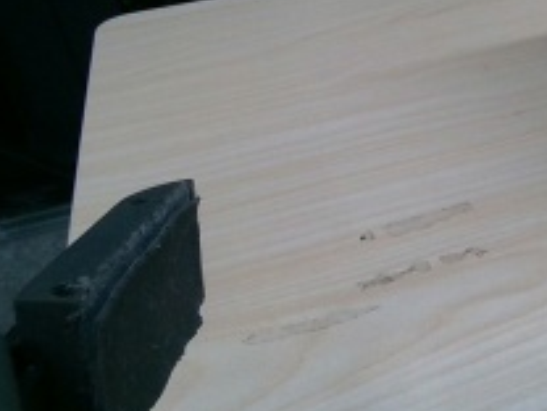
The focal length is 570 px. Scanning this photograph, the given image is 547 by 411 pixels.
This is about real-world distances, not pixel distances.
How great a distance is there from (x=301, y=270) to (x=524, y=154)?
0.418 ft

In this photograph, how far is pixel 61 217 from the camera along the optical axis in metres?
1.31

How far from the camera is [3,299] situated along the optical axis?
1.17 meters

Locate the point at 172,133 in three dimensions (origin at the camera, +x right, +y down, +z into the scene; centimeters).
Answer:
(-5.5, -4.1, 33.4)

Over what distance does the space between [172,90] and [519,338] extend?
0.850 ft

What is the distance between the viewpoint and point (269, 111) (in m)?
0.34

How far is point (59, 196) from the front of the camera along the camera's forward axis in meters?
1.31

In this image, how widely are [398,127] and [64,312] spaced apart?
25.7 cm

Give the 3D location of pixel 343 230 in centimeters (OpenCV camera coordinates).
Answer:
(3.2, 1.1, 25.3)

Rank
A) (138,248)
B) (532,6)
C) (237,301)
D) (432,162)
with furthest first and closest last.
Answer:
(532,6)
(432,162)
(237,301)
(138,248)

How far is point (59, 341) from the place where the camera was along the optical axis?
6.9cm

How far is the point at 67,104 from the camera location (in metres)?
1.27

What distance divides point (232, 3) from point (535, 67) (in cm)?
24.8

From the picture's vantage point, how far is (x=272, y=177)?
0.950 ft

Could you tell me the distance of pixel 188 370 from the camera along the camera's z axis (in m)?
0.22

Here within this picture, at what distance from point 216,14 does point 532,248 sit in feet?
1.04

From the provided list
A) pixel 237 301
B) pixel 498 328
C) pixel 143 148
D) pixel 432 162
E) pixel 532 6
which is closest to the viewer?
pixel 498 328

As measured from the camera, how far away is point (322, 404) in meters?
0.20

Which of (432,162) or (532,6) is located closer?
(432,162)

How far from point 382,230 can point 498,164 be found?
0.232 feet

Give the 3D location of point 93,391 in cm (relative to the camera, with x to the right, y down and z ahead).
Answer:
(-2.0, 2.1, 7.0)

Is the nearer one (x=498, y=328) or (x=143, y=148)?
(x=498, y=328)
